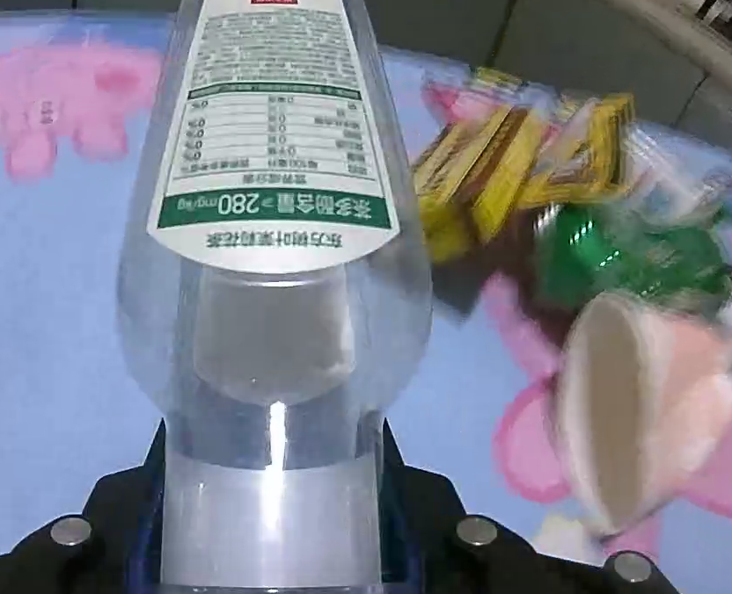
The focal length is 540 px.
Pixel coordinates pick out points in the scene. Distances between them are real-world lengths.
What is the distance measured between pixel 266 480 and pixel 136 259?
0.044m

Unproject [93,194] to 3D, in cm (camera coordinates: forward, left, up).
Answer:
(22.7, 12.6, 4.9)

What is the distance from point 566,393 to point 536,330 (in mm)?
38

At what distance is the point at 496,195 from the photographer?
22.8 centimetres

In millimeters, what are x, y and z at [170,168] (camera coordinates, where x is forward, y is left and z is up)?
(91, 35, 23)

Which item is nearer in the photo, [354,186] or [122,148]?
[354,186]

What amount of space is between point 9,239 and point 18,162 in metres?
0.058

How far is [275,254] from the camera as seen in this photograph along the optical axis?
0.272ft

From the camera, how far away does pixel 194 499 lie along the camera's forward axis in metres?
0.083

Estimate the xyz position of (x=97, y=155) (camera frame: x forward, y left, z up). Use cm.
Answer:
(24.5, 13.6, 7.4)

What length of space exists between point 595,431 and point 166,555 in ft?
0.600

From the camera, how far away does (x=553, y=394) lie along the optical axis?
9.14 inches

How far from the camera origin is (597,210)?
23.6 cm

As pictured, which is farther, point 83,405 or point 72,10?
point 72,10

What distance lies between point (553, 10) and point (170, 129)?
0.957m

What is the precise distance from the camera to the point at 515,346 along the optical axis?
0.242m

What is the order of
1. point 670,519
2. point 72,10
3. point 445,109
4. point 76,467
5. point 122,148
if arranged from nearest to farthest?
point 76,467
point 670,519
point 122,148
point 445,109
point 72,10

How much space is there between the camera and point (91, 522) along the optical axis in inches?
2.85

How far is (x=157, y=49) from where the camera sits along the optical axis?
0.336 meters

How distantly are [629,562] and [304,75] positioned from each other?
4.19 inches

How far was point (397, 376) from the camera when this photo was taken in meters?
0.099

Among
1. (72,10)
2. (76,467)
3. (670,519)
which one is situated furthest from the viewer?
(72,10)
